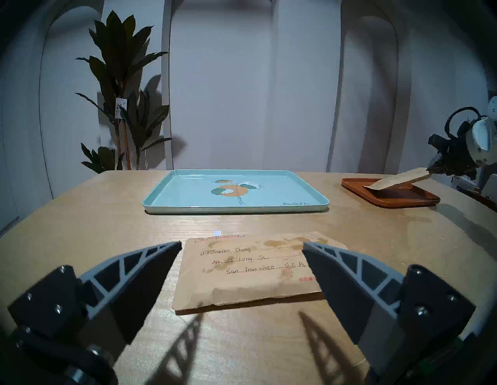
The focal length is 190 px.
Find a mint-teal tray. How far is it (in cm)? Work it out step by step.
Pixel: (188, 193)
Endpoints: (150, 192), (317, 191)
Size in the image = sqrt((317 - 150)**2 + (192 - 191)**2) = 167 px
Real size ~ 34.4 cm
Distance = focal length * real size / size in the image = 190 * 34.4 / 167 = 39.1 cm
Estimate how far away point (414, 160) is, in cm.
164.0
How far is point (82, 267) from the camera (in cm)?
18.1
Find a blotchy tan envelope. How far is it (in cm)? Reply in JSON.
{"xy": [250, 271], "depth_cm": 17.1}
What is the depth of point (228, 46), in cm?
133.0
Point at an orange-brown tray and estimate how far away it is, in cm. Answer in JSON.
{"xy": [403, 201], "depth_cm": 37.2}
